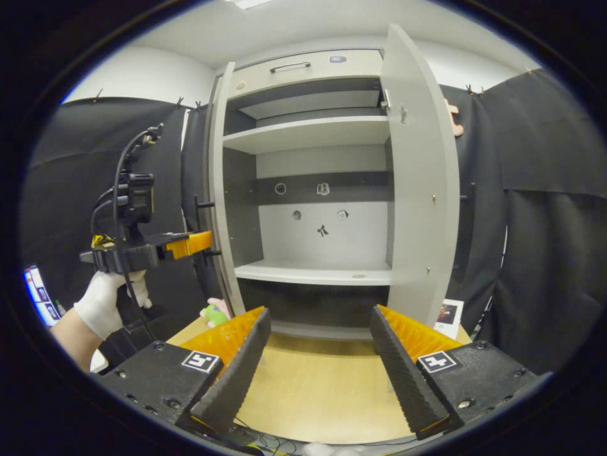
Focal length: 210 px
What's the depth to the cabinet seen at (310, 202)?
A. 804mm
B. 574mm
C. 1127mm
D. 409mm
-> A
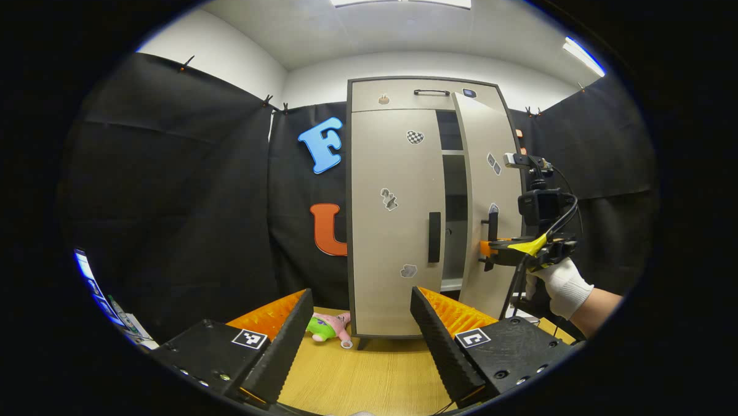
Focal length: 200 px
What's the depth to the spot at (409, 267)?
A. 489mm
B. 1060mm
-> A
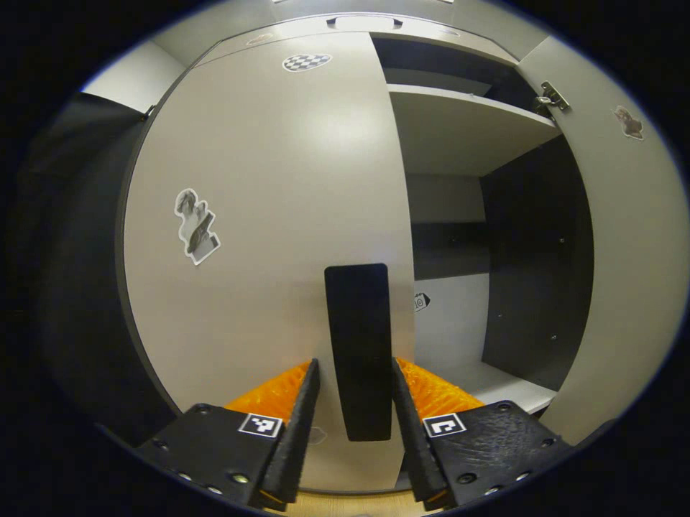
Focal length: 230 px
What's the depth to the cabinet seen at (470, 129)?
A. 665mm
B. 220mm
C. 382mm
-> B
